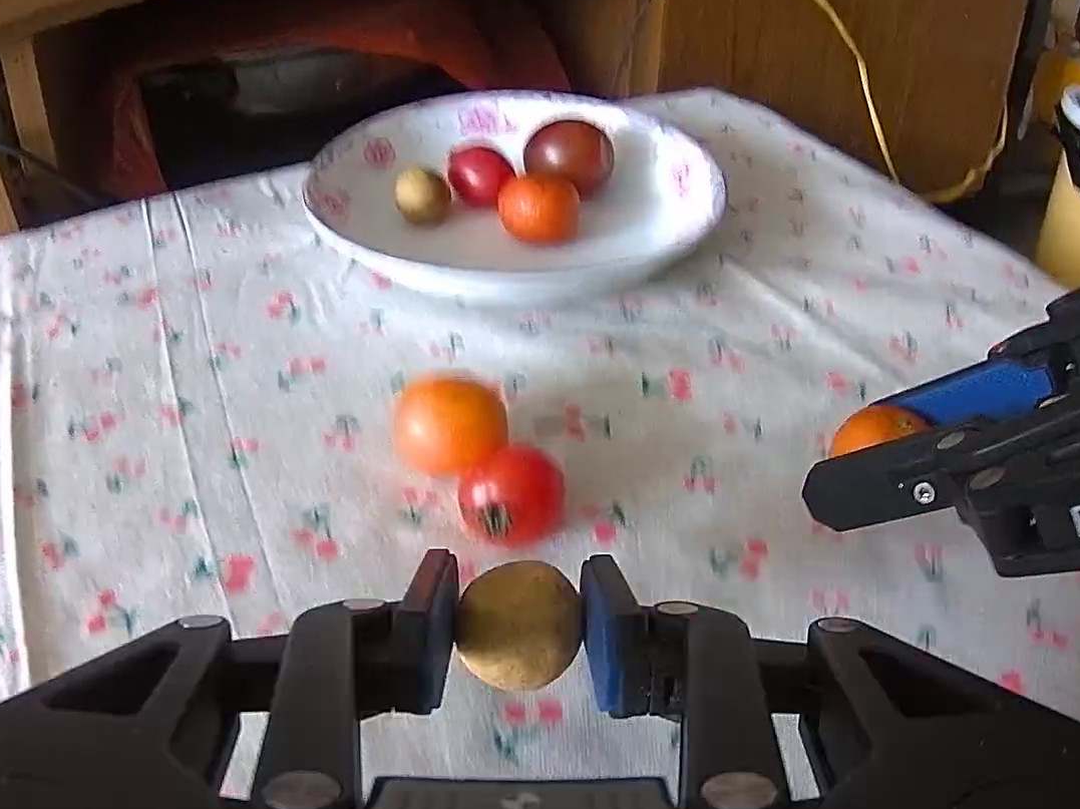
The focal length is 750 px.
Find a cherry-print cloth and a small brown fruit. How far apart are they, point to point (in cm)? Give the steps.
Cherry-print cloth: pixel (63, 403), depth ~ 24.4 cm
Small brown fruit: pixel (519, 624), depth ~ 13.6 cm
Difference across the image ~ 17.5 cm
Depth difference = 24.4 - 13.6 = 10.8 cm
Straight-line distance = sqrt(difference across the image**2 + depth difference**2) = sqrt(17.5**2 + 10.8**2) = 20.6 cm
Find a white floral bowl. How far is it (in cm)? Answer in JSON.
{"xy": [675, 248], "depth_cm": 27.6}
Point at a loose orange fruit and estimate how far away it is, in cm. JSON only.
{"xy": [451, 423], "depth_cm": 21.4}
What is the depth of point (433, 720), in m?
0.167
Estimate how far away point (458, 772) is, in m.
0.158
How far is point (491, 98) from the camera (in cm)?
38.5
